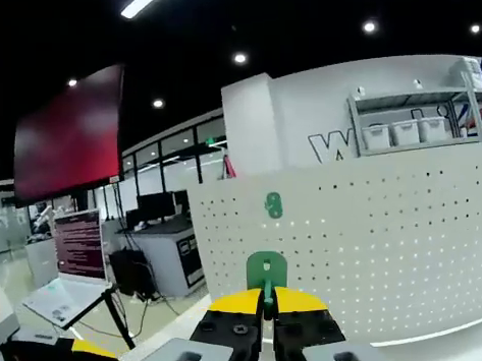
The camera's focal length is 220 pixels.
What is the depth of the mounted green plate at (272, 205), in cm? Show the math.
Physical size ≈ 4.5 cm
Opposite edges: (271, 192), (275, 219)
Apparent size = √((275 - 271)² + (219 - 192)²) = 27 px
Distance = focal length × physical size / apparent size = 220 × 4.5 / 27 = 36.7 cm
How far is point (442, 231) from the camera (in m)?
0.259
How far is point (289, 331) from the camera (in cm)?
6.7
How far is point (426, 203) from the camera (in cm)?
26.9
